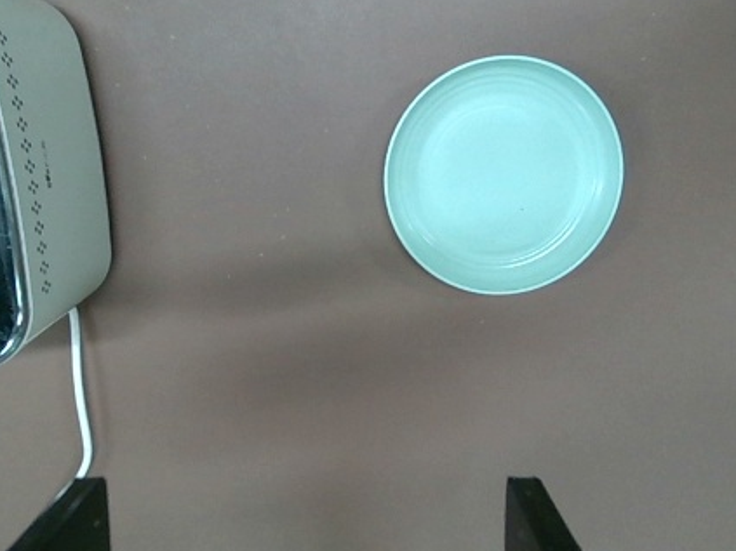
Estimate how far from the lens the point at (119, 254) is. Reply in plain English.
The camera is 581 mm from the point at (119, 254).
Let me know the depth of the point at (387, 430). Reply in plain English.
Roughly 637 mm from the viewpoint.
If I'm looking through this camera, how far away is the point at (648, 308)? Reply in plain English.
Depth: 617 mm.
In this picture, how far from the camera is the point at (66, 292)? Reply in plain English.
Close to 477 mm.
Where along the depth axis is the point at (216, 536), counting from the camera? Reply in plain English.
658 mm or so.
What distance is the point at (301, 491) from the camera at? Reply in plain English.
Somewhere near 649 mm.
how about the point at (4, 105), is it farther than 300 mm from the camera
Yep.
